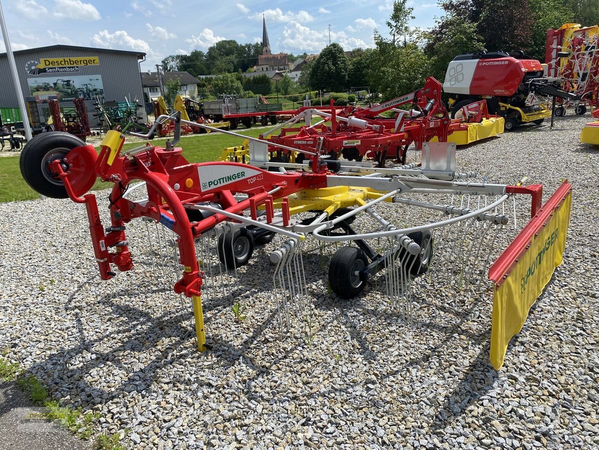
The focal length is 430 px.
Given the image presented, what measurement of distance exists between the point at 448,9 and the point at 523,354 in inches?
1146

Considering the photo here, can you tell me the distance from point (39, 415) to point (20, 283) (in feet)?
8.58

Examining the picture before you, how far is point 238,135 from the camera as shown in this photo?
403cm

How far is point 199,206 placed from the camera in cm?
363

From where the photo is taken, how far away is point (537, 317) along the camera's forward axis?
3.66 meters

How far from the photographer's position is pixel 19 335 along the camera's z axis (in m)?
3.84

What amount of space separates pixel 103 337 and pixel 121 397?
0.94 meters

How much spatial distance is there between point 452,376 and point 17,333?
147 inches

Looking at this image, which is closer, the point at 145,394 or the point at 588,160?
the point at 145,394

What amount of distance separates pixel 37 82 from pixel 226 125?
16.6 meters

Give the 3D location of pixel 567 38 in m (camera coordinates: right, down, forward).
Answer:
(10.93, -7.59, 17.34)

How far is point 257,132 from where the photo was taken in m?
21.8

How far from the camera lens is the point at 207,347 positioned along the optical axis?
351cm

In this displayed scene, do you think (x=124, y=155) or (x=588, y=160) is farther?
(x=588, y=160)

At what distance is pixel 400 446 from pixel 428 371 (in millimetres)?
735

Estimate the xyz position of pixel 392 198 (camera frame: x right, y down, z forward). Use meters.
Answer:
(0.93, -0.26, 4.26)

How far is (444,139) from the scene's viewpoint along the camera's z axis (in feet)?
34.3

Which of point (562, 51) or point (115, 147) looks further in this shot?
point (562, 51)

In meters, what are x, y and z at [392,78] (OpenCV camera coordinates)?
(4.98, -7.84, 22.80)

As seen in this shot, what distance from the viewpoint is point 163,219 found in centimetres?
339

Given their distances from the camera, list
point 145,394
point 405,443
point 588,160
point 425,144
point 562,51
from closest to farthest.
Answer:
point 405,443 → point 145,394 → point 425,144 → point 588,160 → point 562,51

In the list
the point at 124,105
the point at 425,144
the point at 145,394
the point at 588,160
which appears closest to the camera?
the point at 145,394

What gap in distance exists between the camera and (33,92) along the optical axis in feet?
101
